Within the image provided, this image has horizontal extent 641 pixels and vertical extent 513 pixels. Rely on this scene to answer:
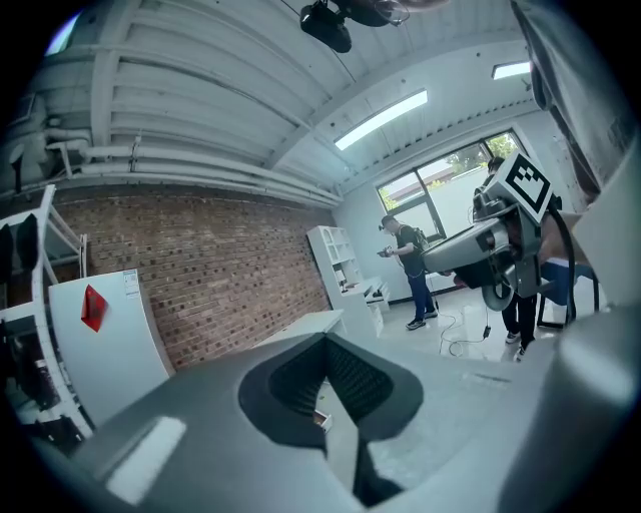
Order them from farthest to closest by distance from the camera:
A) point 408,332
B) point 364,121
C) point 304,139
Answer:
point 408,332, point 304,139, point 364,121

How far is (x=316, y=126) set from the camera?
1.363 metres

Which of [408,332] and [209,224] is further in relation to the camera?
[408,332]

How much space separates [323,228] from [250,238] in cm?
113.5

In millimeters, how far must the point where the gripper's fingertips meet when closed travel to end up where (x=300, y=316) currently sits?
1949

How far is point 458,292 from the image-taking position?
220.3 cm

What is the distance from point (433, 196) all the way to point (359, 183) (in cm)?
160.4

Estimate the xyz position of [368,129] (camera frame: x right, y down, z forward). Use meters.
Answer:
(0.511, -1.420, 1.346)

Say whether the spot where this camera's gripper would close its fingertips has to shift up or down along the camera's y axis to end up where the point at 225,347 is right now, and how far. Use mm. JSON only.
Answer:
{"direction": "down", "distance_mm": 746}

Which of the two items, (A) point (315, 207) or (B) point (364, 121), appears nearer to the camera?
(B) point (364, 121)

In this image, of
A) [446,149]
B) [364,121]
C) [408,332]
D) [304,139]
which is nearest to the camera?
[364,121]

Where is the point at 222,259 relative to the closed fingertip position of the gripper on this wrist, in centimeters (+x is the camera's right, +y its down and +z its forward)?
(-99.6, -4.0, 124.6)

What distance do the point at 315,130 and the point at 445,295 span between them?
10.952 feet

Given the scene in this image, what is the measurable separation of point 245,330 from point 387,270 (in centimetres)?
273.5

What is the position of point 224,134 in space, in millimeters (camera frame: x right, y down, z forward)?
(-1036, -1315, 1186)

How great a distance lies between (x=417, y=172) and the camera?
2.661 m

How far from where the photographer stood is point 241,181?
157.2 centimetres

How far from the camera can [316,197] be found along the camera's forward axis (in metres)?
2.684

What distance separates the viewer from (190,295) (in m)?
1.029

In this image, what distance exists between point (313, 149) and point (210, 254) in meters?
1.965

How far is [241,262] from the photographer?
151.2cm

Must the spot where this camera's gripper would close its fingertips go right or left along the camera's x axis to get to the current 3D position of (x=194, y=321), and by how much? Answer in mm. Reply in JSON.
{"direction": "left", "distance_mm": 1064}

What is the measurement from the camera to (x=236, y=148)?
4.722 feet

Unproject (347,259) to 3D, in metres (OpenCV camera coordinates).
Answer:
(0.459, 0.025, 2.738)

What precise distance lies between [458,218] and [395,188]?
148.4 cm

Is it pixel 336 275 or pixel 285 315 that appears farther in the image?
pixel 336 275

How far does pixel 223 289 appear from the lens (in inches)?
50.31
